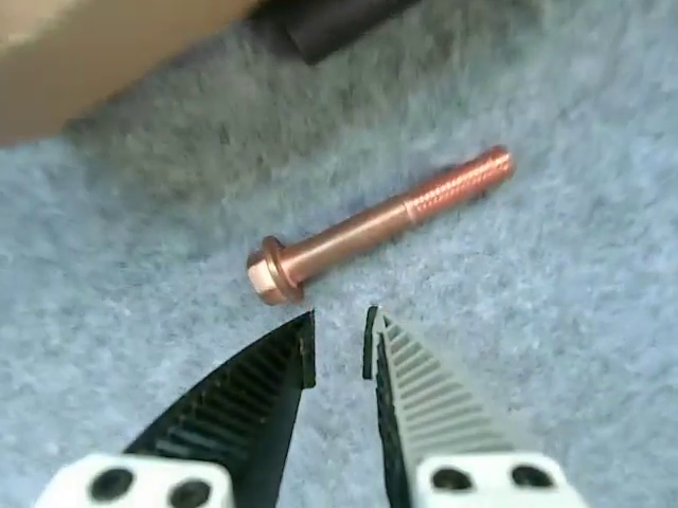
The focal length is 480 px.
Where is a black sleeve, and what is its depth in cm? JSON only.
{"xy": [328, 21], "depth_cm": 10.4}
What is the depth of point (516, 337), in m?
0.146
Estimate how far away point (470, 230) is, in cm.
13.4
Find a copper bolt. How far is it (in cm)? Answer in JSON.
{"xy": [370, 228], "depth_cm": 12.7}
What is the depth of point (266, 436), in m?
0.089
